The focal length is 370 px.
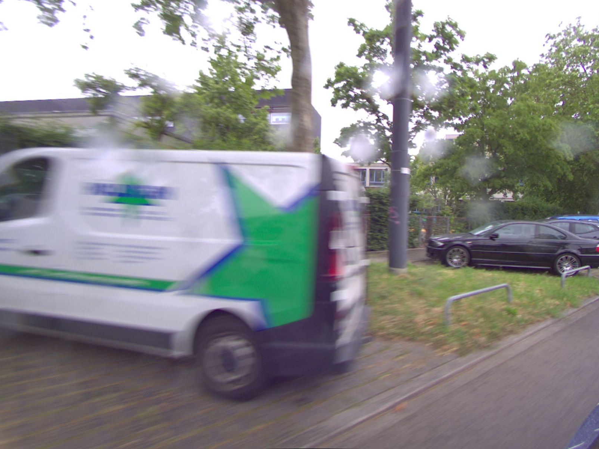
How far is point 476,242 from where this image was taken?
32.3 feet

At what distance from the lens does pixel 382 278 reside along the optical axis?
7329mm

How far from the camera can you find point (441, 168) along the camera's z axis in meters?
19.2

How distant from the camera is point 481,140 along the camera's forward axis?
19769mm

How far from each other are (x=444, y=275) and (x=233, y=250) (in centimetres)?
628

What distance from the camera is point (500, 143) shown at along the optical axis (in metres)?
17.6

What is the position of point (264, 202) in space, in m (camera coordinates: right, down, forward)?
(-0.27, -0.16, 2.83)

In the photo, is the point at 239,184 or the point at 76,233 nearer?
the point at 239,184

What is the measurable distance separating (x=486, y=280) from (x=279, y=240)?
638 cm

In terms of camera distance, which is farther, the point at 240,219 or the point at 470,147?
the point at 470,147

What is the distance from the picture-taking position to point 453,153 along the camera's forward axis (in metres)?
20.3

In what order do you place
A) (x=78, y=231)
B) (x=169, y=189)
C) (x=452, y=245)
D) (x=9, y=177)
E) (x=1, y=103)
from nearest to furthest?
(x=169, y=189), (x=78, y=231), (x=9, y=177), (x=1, y=103), (x=452, y=245)

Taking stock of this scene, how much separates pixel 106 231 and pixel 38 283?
0.87 meters

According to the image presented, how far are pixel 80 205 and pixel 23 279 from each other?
0.91 meters

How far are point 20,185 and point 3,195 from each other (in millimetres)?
197

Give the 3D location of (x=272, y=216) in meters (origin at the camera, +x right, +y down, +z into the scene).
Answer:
(-0.20, -0.06, 2.80)

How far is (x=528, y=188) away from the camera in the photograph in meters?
29.9

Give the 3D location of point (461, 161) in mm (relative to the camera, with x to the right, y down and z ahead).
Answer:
(8311, -3111, 18744)

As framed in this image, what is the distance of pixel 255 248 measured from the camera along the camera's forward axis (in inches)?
111

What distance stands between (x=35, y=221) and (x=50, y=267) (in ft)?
1.40

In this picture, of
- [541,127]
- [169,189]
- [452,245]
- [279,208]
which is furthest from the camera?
[541,127]

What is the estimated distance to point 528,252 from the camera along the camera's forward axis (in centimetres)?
958

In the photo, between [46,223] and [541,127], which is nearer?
[46,223]
